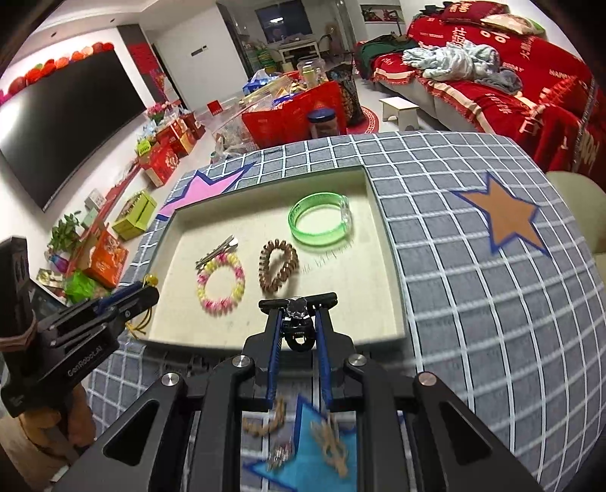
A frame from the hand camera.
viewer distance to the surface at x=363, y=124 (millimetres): 803
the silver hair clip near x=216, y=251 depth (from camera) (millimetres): 274
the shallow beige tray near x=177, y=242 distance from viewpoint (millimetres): 328
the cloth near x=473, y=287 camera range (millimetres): 175
